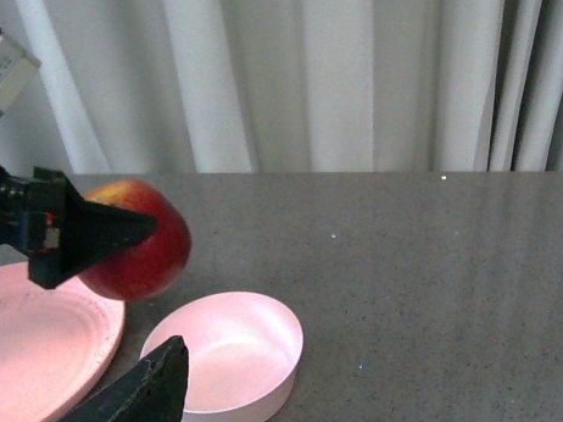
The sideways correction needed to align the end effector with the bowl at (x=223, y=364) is 11.3 cm to the left.
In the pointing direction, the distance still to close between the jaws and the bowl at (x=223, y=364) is 22.1 cm.
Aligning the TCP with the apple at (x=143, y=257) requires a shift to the left.
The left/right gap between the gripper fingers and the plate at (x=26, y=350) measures 28.7 cm to the left.
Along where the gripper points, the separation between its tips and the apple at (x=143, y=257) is 20.2 cm.
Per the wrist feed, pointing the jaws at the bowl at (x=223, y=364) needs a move down.
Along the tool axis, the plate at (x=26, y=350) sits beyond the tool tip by 23.5 cm.
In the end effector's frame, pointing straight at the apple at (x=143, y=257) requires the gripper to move down.
